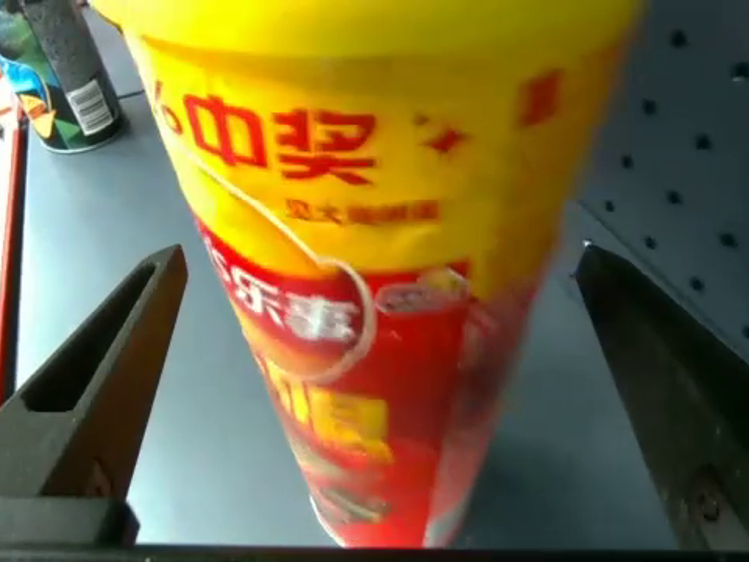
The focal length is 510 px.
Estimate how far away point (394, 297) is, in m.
0.07
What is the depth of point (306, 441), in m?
0.11
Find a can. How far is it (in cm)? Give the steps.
Location: (46, 49)
Edge pixels: (11, 84), (92, 39)
Apparent size = √((92 − 11)² + (84 − 39)²) = 93 px
Real size ≈ 6.2 cm
Depth = focal length × real size ÷ apparent size = 510 × 6.2 ÷ 93 = 34.0 cm
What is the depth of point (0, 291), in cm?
30.0
